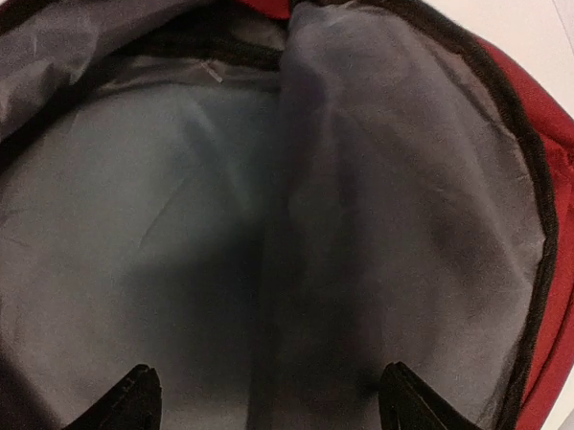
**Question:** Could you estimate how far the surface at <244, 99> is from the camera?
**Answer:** Approximately 12.7 cm.

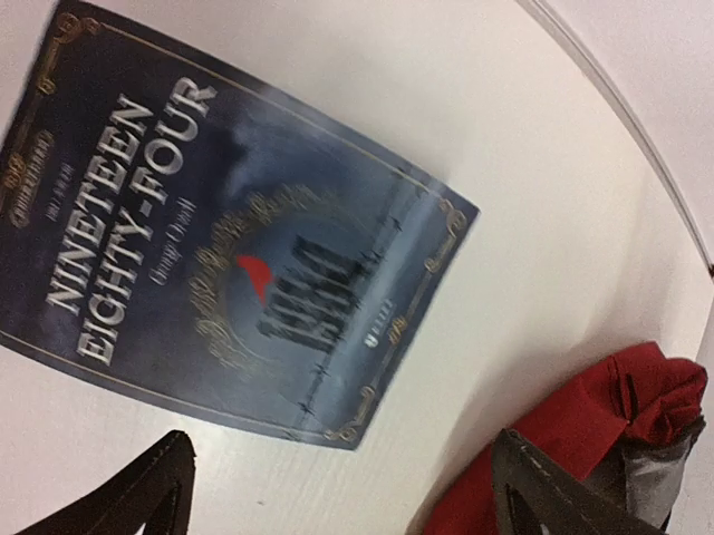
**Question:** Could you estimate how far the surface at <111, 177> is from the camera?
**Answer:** Approximately 12.2 cm.

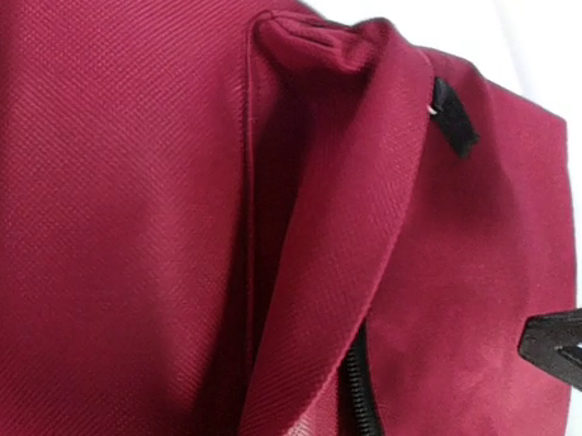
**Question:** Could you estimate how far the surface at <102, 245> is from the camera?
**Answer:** Approximately 8.5 cm.

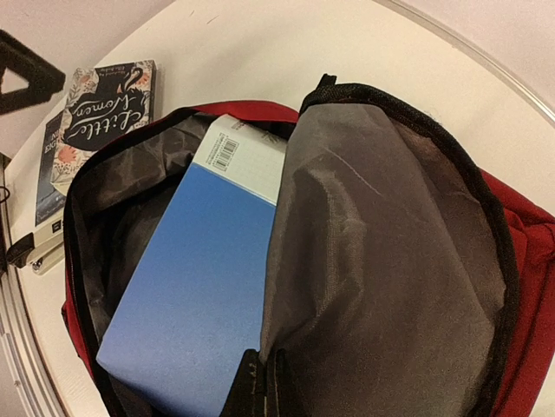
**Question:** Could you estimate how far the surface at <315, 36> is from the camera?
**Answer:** Approximately 35.2 cm.

